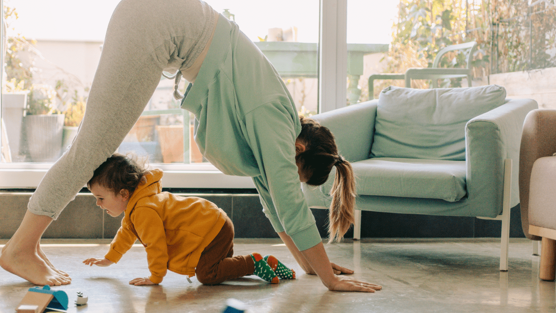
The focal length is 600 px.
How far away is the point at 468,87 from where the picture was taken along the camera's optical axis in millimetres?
3147

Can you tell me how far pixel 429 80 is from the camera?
346 cm

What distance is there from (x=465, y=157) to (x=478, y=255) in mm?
432

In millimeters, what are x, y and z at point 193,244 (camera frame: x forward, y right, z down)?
(1889, -267, 276)

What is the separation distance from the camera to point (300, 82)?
335 cm

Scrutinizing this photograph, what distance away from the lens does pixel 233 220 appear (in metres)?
3.02

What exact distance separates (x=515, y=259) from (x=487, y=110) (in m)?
0.67

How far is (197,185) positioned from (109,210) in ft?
3.78

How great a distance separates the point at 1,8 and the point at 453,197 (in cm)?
232

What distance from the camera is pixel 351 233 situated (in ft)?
10.3

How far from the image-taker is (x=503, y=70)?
3490 millimetres

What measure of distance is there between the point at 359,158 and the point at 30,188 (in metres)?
1.61

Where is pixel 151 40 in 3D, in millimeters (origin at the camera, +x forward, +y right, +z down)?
(1657, -355, -325)

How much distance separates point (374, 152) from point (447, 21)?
1.01 m

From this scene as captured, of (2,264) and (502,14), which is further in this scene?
(502,14)

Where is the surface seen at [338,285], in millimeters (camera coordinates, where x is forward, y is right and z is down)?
(1827, 175, 381)

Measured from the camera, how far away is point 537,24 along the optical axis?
11.5 feet

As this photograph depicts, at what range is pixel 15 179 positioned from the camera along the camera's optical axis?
2.86 metres

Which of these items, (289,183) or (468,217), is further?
(468,217)

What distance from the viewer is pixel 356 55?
338 centimetres

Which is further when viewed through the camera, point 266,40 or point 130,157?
point 266,40
